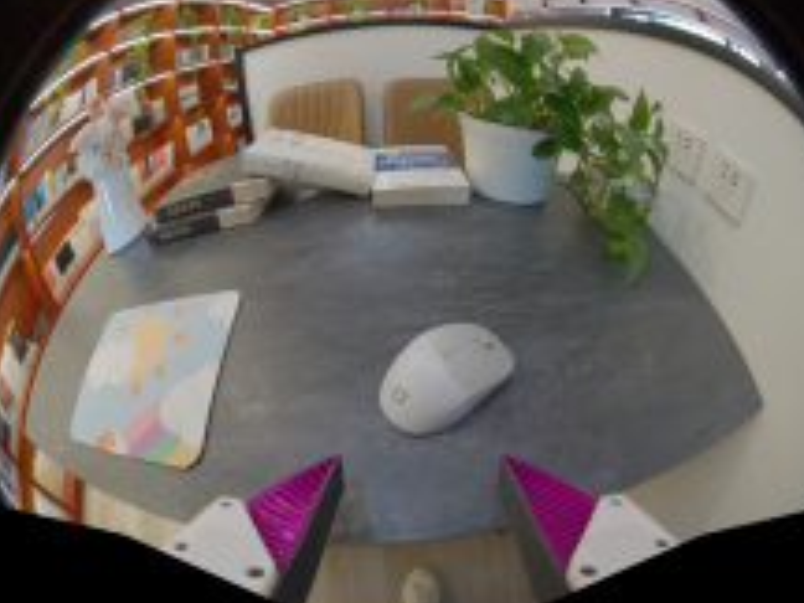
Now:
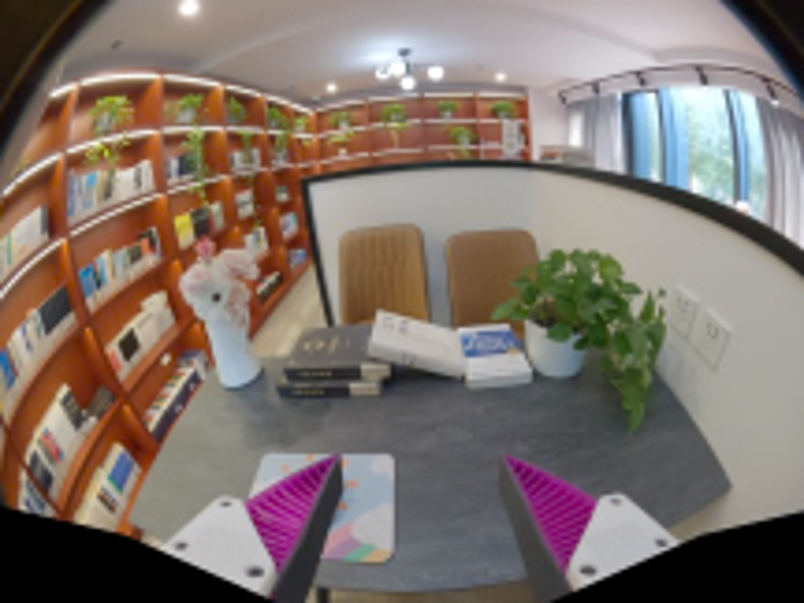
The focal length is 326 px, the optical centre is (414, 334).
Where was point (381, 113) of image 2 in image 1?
[344, 6]
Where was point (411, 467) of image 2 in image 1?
[261, 307]
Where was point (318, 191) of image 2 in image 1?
[251, 58]
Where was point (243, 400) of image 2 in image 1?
[120, 261]
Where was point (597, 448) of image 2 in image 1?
[575, 296]
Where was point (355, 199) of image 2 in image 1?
[291, 60]
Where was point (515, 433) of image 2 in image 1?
[436, 260]
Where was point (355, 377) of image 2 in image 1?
[227, 203]
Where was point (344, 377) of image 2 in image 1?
[214, 206]
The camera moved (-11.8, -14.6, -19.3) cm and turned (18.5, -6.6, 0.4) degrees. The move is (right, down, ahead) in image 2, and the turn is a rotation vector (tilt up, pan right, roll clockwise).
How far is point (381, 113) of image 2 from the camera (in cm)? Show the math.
Match in image 1: (344, 6)
Lens distortion: too large to triangulate
Depth by eye ≈ 391.0 cm
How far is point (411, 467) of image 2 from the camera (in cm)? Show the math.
Match in image 1: (261, 307)
Lens distortion: too large to triangulate
Depth by eye ≈ 51.6 cm
